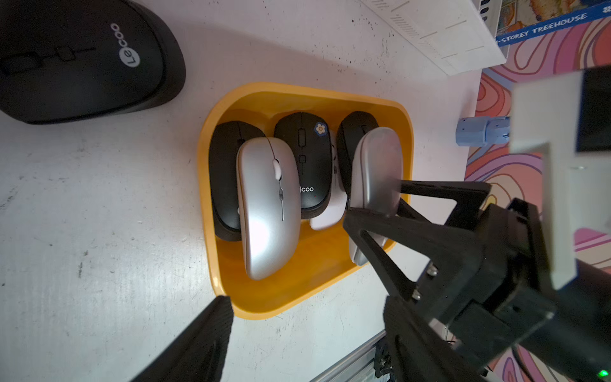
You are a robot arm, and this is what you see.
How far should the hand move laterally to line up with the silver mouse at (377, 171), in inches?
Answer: 2.2 in to the right
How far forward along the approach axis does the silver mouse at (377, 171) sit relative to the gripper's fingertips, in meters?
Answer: 0.095 m
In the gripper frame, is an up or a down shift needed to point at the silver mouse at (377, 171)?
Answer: up
